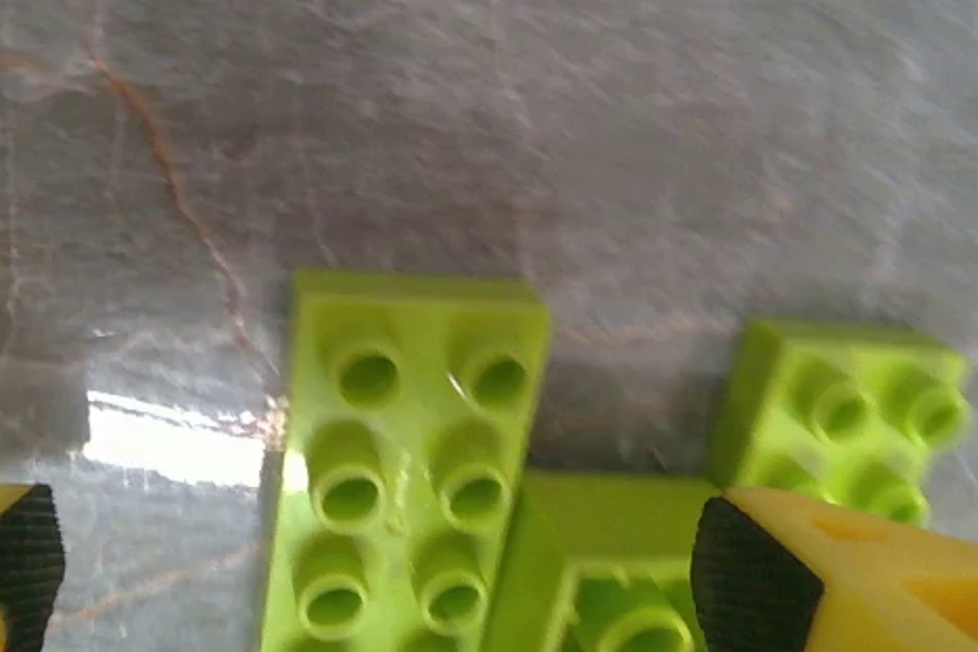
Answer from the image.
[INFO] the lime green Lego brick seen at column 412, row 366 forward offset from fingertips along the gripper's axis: 14 mm.
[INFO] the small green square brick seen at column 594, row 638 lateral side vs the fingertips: Right.
